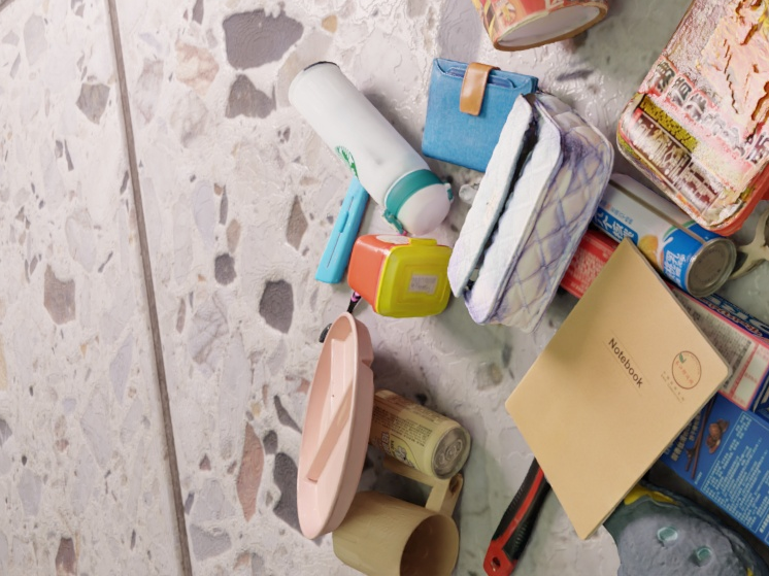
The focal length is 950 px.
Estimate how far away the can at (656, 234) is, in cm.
78.2
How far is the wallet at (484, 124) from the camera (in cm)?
92.8
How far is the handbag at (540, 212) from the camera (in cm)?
83.1
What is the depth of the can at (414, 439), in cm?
96.0
